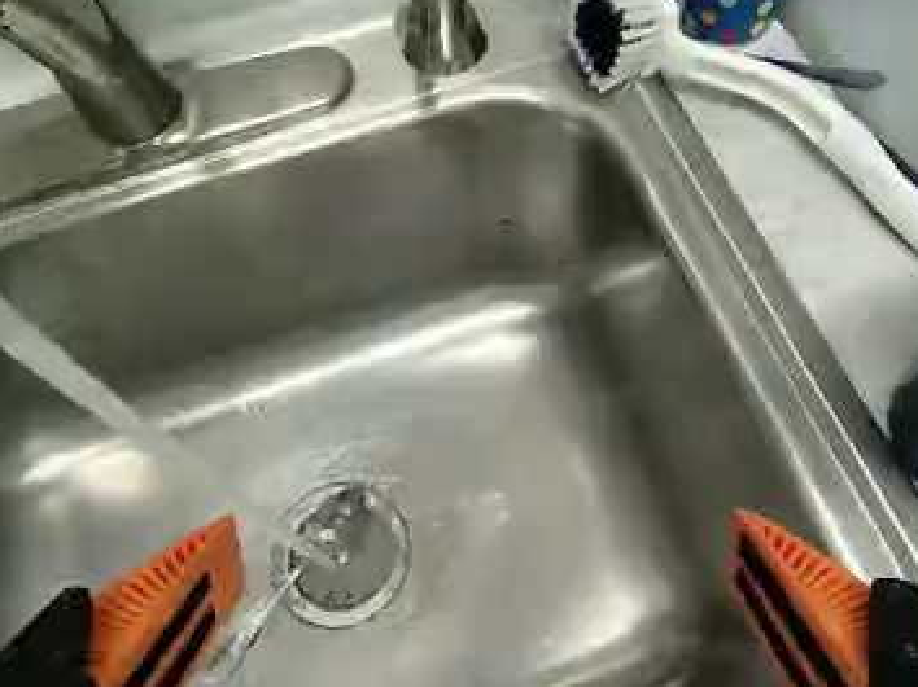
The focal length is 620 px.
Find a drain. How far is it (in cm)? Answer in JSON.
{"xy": [346, 517], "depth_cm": 51.5}
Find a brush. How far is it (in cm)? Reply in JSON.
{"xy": [623, 22], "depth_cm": 33.8}
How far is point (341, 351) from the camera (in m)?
0.53
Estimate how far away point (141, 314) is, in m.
0.45
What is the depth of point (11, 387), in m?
0.46
